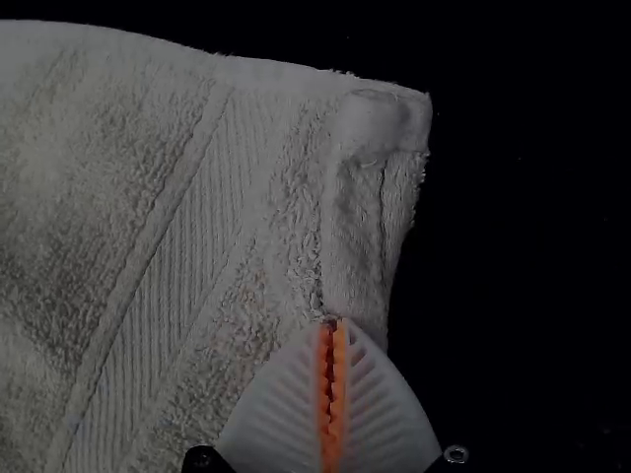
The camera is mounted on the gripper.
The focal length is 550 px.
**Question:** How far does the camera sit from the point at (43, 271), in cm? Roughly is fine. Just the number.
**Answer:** 13

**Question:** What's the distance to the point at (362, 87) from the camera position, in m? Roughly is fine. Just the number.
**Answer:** 0.14

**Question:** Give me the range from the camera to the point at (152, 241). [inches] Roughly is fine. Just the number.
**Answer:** 5

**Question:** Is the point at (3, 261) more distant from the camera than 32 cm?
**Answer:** No

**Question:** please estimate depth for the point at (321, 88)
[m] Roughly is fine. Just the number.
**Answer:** 0.14

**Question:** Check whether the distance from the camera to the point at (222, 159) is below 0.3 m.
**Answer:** Yes

